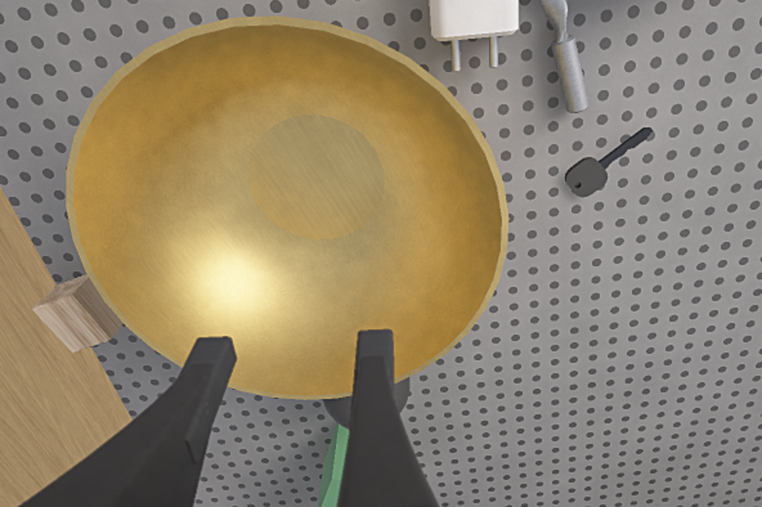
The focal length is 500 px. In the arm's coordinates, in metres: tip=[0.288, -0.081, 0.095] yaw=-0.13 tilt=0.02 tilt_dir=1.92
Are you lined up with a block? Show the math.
Block: pixel (77, 314)
Going straight down, the gripper lands at: (354, 121)
Error right in the picture ≈ -0.171 m
Error up in the picture ≈ -0.106 m
Picture right, in the arm's axes = (cos(yaw), sin(yaw)) = (cos(-0.13), sin(-0.13)) = (0.992, -0.130)
Picture up, in the arm's axes = (-sin(yaw), cos(yaw)) = (0.130, 0.992)
Move = error right * picture right + error up * picture up = -0.171 * (0.992, -0.130) + (-0.106) * (0.130, 0.992) = (-0.183, -0.083) m
Goal = tip + move = (0.288, -0.081) + (-0.183, -0.083) = (0.105, -0.164) m
Length of the move = sqrt((-0.183)^2 + (-0.083)^2) = 0.201 m
Lined up (within 0.02 m)? 0.201 >= 0.02, so no
